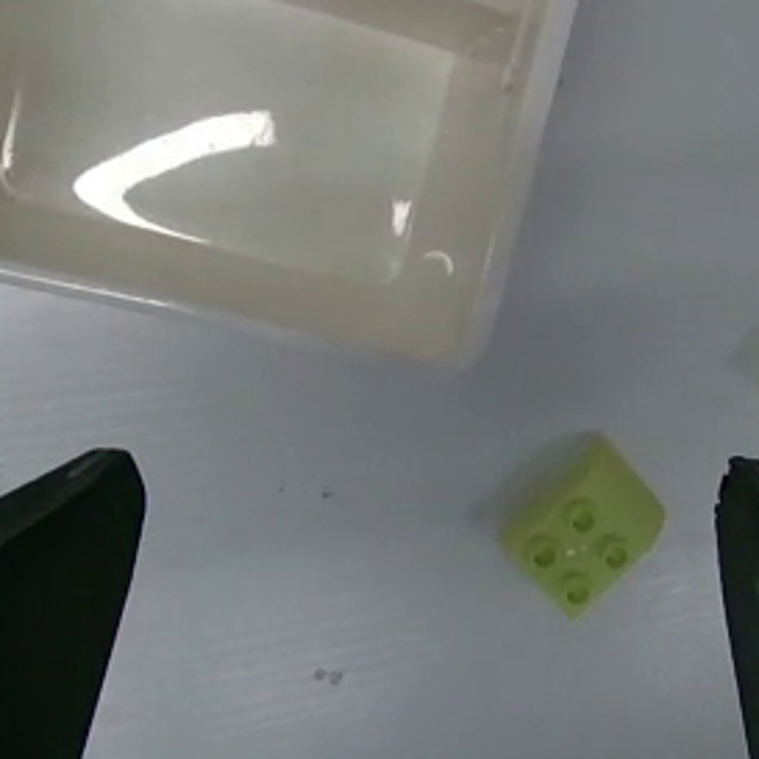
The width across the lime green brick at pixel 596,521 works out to 5 centimeters.
